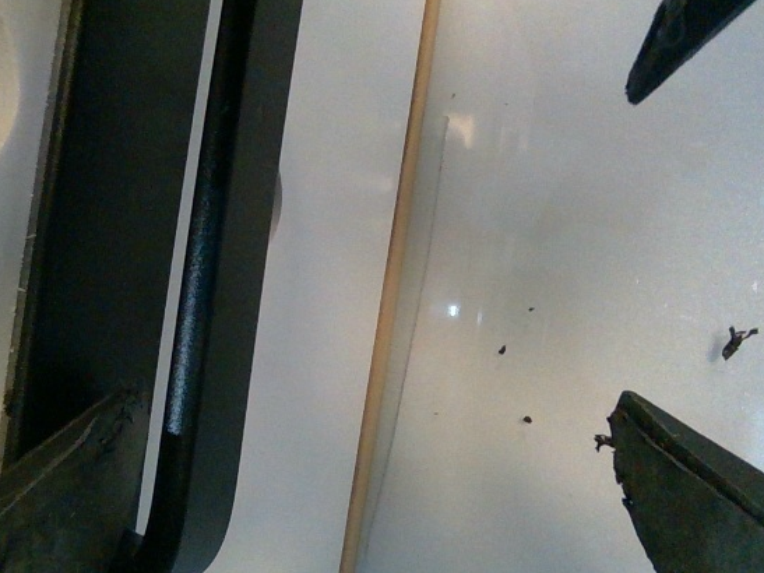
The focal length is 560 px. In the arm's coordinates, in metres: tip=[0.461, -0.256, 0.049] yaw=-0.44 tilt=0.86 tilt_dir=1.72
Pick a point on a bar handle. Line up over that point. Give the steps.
Bar handle: at (194, 271)
Spot straight below the gripper: (531, 398)
Error right in the picture ≈ -0.012 m
Error up in the picture ≈ 0.020 m
Picture right, in the arm's axes = (cos(yaw), sin(yaw)) = (cos(-0.44), sin(-0.44)) = (0.905, -0.426)
Picture up, in the arm's axes = (-sin(yaw), cos(yaw)) = (0.426, 0.905)
Move = error right * picture right + error up * picture up = -0.012 * (0.905, -0.426) + 0.020 * (0.426, 0.905) = (-0.002, 0.023) m
Target = tip + move = (0.461, -0.256) + (-0.002, 0.023) = (0.459, -0.233) m
Distance to move = sqrt((-0.002)^2 + 0.023^2) = 0.023 m
Lined up to begin with (within 0.02 m)? 0.023 >= 0.02, so no
